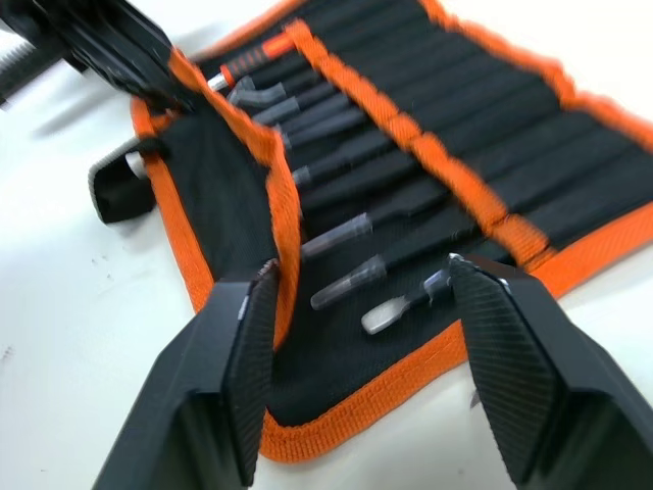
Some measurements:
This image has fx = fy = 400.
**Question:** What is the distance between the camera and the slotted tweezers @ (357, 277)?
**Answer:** 12.7cm

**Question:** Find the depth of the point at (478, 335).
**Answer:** 8.3cm

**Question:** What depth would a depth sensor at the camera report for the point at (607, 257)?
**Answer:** 11.3cm

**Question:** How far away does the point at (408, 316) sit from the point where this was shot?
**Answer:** 11.7cm

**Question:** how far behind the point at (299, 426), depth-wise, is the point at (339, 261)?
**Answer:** 2.5cm

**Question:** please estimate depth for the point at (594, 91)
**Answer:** 14.6cm

